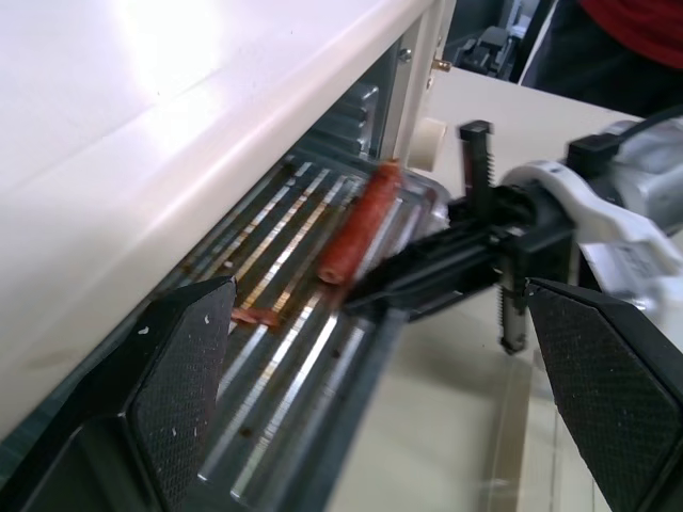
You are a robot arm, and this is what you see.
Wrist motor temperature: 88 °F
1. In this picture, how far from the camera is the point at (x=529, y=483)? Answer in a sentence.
The distance from the camera to the point at (x=529, y=483) is 217 mm.
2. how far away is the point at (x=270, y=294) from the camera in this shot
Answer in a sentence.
Seen from the camera, the point at (x=270, y=294) lies at a depth of 199 mm.
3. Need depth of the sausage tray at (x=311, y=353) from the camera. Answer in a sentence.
In camera coordinates, the sausage tray at (x=311, y=353) has a depth of 180 mm.
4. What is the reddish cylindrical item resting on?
A ridged metal tray
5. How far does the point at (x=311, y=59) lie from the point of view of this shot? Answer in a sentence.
The depth of the point at (x=311, y=59) is 115 mm.
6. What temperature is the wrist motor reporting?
88 °F
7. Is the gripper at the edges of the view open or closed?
Open
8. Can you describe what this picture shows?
A black robot gripper reaches toward a ridged metal tray holding a reddish, sausage-like item, partly under a white surface, with another robotic arm alongside.
